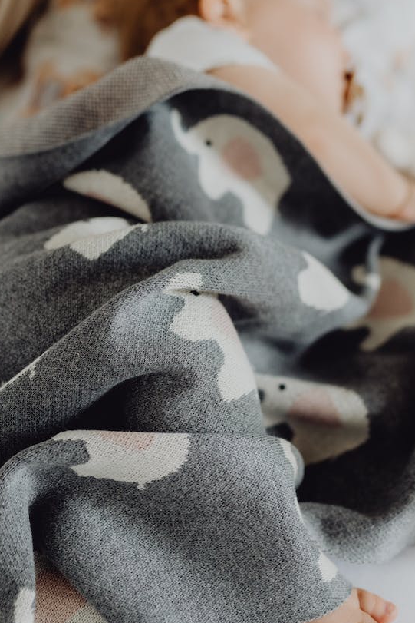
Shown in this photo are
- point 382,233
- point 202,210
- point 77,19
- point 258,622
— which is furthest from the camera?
point 77,19

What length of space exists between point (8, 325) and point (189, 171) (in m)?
0.19

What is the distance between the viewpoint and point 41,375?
57 cm

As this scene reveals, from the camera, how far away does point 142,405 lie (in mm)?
579

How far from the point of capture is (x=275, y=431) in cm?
68

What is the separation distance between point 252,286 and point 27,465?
19 cm

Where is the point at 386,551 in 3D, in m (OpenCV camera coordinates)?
(0.12, 0.16, 0.61)

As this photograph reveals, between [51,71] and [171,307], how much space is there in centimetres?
55

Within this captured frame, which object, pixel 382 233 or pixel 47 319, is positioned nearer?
pixel 47 319

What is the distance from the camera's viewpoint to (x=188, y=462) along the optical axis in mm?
555

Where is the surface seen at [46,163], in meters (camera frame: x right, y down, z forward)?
(-0.13, -0.12, 0.73)

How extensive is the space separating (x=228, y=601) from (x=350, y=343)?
0.28m

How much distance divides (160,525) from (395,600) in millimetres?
166

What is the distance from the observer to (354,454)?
2.22 feet

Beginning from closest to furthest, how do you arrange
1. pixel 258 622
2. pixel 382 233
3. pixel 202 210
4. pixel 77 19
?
1. pixel 258 622
2. pixel 202 210
3. pixel 382 233
4. pixel 77 19

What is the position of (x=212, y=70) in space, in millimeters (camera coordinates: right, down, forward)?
(5, -211, 791)

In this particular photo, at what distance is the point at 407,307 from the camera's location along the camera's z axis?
80cm

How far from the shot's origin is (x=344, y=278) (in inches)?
31.7

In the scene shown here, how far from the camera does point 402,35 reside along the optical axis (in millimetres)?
1073

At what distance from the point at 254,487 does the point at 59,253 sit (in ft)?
0.69

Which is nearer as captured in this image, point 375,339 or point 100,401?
point 100,401

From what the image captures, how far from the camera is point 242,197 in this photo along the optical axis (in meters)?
0.75

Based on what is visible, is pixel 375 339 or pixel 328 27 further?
pixel 328 27
